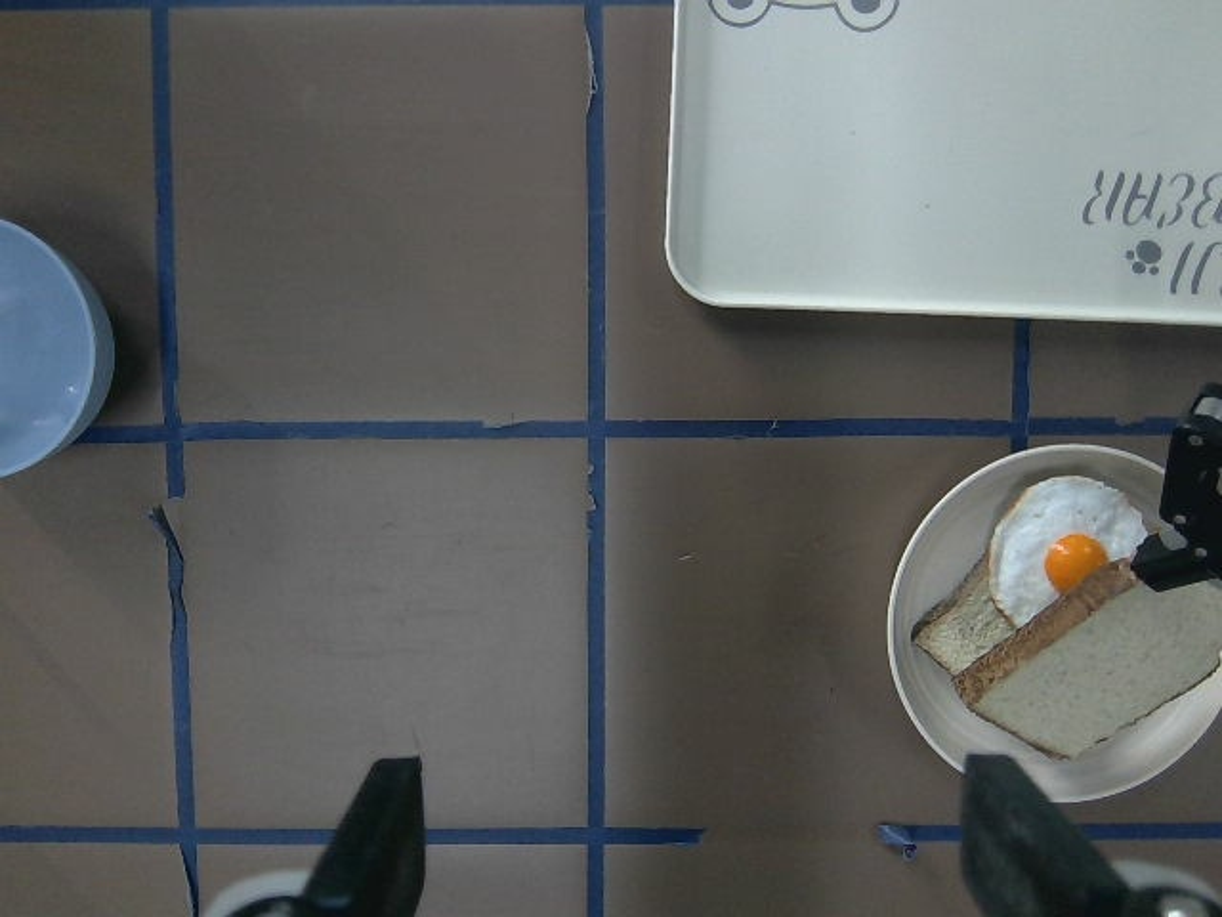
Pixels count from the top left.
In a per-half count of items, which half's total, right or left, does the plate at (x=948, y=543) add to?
right
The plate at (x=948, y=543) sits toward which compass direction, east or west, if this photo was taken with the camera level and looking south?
west
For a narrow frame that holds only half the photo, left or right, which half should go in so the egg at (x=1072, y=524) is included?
right
